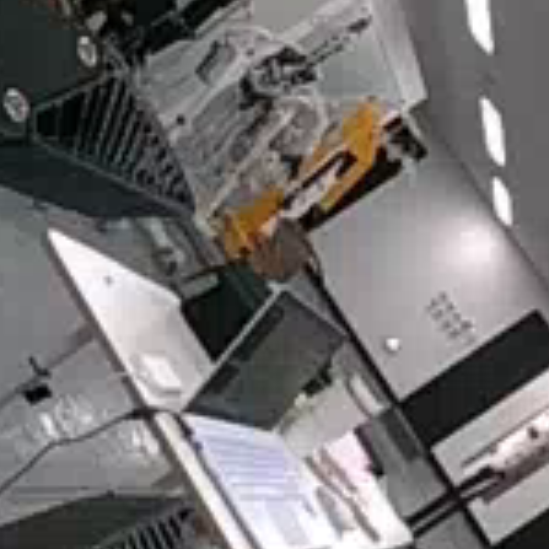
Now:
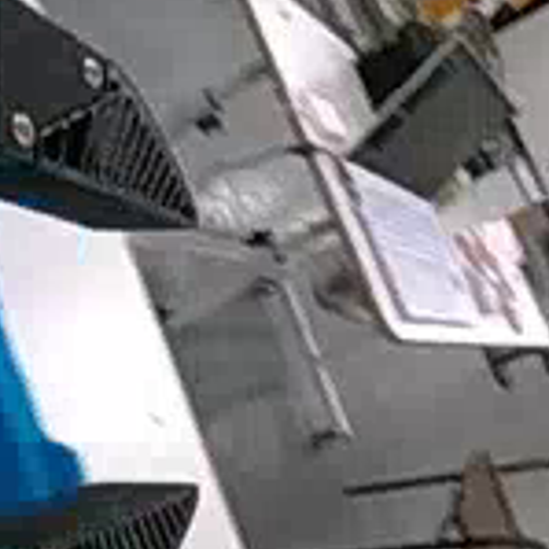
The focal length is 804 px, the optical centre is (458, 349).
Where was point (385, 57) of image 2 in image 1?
[209, 295]
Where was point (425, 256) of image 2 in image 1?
[276, 490]
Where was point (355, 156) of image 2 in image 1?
[193, 406]
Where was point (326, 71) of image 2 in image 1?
[155, 325]
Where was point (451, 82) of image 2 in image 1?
[280, 324]
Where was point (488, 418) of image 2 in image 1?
out of view
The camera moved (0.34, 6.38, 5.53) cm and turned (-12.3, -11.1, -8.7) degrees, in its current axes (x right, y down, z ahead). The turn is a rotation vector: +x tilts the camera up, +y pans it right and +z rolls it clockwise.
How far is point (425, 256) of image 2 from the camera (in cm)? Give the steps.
Match in image 1: (276, 490)
Lens distortion: small
With the camera's turn undone = (276, 490) rotated by (12.3, 11.1, 8.7) degrees = (430, 298)
Shift in y = 298 - 256 = 42 px
Pixels from centre = 298 - 349 = -51 px
Depth = (focal length · move down - pixels from centre · move ahead) / shift = (804 · 6.38 - (-51) · 5.53) / 42 = (5129.52 - (-282.03)) / 42 = 5411.55 / 42 = 128.8 cm
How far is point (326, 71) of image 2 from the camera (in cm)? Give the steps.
Match in image 1: (155, 325)
Lens distortion: small
With the camera's turn undone = (155, 325) rotated by (12.3, 11.1, 8.7) degrees = (335, 121)
Shift in y = 121 - 71 = 50 px
Pixels from centre = 121 - 349 = -228 px
Depth = (focal length · move down - pixels from centre · move ahead) / shift = (804 · 6.38 - (-228) · 5.53) / 50 = (5129.52 - (-1260.84)) / 50 = 6390.36 / 50 = 127.8 cm
